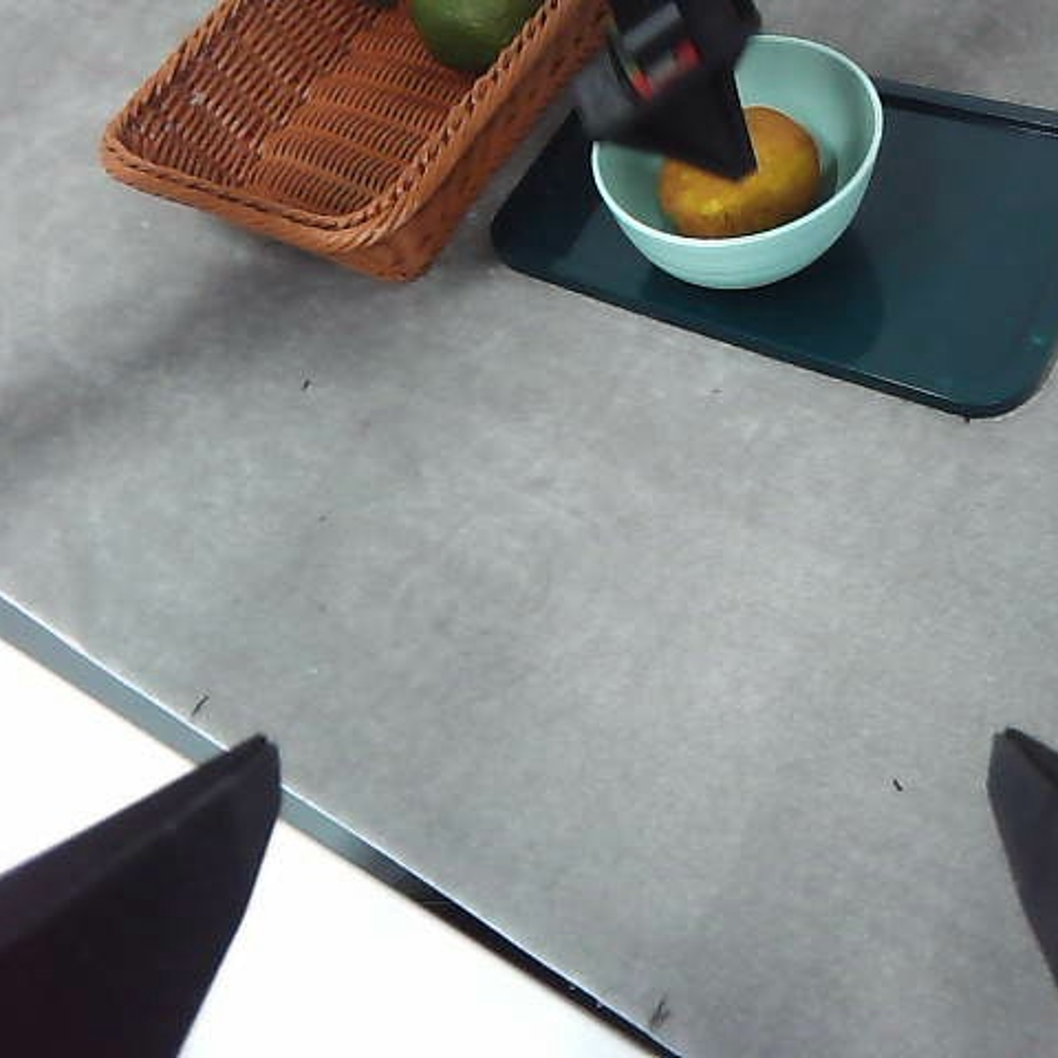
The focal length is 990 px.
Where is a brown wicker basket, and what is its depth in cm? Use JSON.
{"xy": [300, 120], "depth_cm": 55.3}
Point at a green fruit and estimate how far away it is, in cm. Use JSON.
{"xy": [448, 38], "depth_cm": 50.8}
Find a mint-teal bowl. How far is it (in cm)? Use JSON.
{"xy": [790, 76], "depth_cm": 43.5}
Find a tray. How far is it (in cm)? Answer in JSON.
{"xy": [942, 303], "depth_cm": 42.0}
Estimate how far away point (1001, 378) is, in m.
0.396
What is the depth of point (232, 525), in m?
0.442
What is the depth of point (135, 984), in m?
0.094
